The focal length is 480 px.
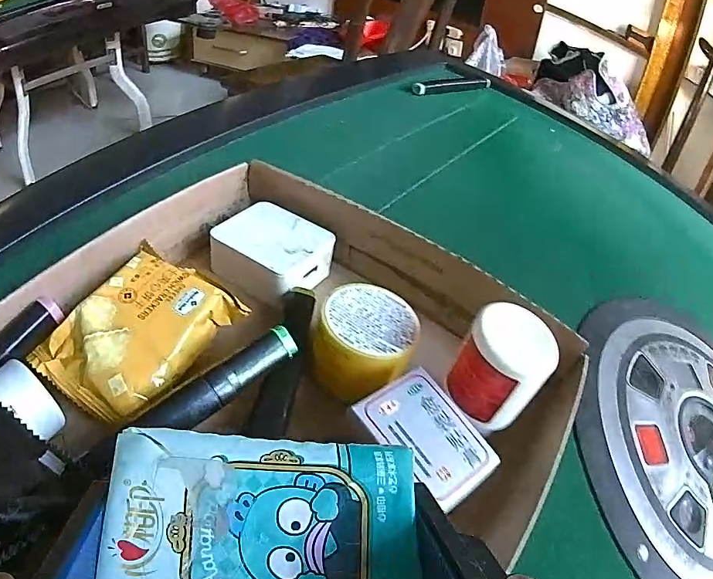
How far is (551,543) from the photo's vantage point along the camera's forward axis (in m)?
0.168

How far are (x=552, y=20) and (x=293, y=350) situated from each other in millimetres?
2230

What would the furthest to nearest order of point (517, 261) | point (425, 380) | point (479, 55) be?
point (479, 55) > point (517, 261) > point (425, 380)

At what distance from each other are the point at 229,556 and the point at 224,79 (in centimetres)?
265.5

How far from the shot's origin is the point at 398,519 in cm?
9.2

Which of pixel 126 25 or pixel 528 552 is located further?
pixel 126 25

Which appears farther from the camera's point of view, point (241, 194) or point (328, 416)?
point (241, 194)

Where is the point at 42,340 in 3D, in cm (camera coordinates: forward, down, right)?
(16.0, 1.7, -12.5)

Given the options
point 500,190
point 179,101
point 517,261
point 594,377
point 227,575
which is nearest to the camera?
point 227,575

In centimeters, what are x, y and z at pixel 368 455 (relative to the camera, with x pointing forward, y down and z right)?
(10.2, 3.6, 0.3)

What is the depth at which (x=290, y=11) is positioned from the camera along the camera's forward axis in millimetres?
2306

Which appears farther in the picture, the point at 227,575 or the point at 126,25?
the point at 126,25

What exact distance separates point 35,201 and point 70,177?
3.4 cm

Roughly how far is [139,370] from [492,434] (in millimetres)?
145

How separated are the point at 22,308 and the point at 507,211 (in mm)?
316

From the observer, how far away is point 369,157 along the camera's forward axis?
361mm

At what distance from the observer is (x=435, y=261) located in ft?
0.729

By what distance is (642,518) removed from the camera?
0.181 m

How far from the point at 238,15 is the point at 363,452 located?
8.824 ft

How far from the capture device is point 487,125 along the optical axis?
0.468 metres

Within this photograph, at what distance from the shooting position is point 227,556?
80mm

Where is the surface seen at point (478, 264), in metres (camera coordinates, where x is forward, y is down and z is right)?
(0.287, -0.017, 0.075)

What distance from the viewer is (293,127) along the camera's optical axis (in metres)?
0.379
